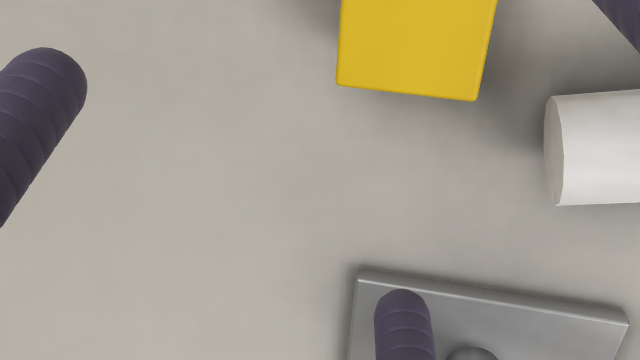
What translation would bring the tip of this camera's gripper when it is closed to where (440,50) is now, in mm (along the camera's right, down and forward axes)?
(36, -29, 51)

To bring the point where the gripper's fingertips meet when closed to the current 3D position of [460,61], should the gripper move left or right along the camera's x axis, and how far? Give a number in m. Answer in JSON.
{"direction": "right", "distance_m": 0.042}

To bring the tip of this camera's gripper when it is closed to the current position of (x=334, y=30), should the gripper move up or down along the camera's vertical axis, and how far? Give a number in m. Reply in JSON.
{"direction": "up", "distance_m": 0.048}

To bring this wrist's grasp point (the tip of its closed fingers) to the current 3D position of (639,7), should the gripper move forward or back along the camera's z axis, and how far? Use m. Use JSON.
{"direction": "back", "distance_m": 0.069}

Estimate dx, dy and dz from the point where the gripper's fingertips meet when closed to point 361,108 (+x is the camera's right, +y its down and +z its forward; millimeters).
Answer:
(13, -17, 109)

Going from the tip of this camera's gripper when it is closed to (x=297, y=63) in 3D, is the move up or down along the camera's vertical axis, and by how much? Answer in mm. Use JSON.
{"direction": "up", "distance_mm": 36}

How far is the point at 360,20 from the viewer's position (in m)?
0.191

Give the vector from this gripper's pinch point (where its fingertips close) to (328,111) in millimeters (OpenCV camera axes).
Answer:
(-1, -16, 113)

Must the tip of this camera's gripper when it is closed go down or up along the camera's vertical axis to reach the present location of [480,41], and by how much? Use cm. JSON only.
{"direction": "up", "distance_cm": 3.1}

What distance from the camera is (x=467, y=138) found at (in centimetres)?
24.7

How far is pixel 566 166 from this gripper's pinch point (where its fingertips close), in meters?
0.101

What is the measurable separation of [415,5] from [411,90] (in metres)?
0.029

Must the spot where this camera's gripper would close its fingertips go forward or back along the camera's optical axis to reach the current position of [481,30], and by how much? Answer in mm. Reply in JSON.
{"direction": "forward", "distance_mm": 45}

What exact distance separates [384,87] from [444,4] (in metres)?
0.034

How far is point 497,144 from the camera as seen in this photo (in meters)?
0.246

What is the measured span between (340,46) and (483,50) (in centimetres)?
4.8

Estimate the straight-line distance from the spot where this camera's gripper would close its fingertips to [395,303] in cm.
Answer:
5.9

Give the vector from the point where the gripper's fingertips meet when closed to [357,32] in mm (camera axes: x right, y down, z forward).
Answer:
(8, -36, 53)

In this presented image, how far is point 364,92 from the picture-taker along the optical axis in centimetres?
24.6

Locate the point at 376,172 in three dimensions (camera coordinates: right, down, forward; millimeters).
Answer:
(26, -3, 264)
